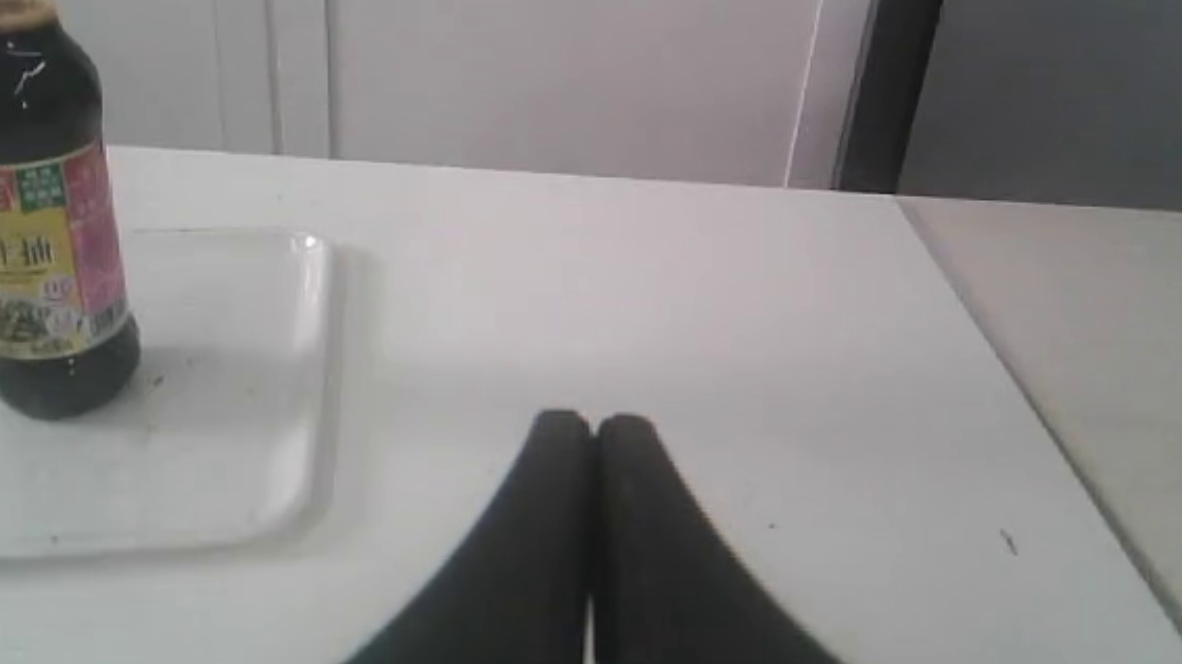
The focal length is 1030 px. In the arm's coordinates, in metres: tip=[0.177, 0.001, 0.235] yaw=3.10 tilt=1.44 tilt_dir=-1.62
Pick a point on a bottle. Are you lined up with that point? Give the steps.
Bottle: at (13, 84)
Where the gripper would land, going straight down: below the image
Error right in the image ~ -0.224 m
Error up in the image ~ 0.301 m
Image right, in the arm's axes = (cos(yaw), sin(yaw)) = (cos(3.10), sin(3.10)) = (-0.999, 0.042)
Image up, in the arm's axes = (-sin(yaw), cos(yaw)) = (-0.042, -0.999)
Move = error right * image right + error up * image up = -0.224 * (-0.999, 0.042) + 0.301 * (-0.042, -0.999) = (0.211, -0.310) m
New position = tip + move = (0.177, 0.001) + (0.211, -0.310) = (0.388, -0.309) m
Distance to move = sqrt(0.211**2 + (-0.310)**2) = 0.375 m
Lined up (within 0.02 m)? 0.375 >= 0.02, so no
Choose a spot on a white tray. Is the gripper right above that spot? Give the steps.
White tray: at (199, 458)
Where the gripper would land, going straight down: below the image
Error right in the image ~ -0.166 m
Error up in the image ~ 0.276 m
Image right, in the arm's axes = (cos(yaw), sin(yaw)) = (cos(3.10), sin(3.10)) = (-0.999, 0.042)
Image up, in the arm's axes = (-sin(yaw), cos(yaw)) = (-0.042, -0.999)
Move = error right * image right + error up * image up = -0.166 * (-0.999, 0.042) + 0.276 * (-0.042, -0.999) = (0.154, -0.283) m
New position = tip + move = (0.177, 0.001) + (0.154, -0.283) = (0.331, -0.282) m
Distance to move = sqrt(0.154**2 + (-0.283)**2) = 0.322 m
Lined up (within 0.02 m)? 0.322 >= 0.02, so no
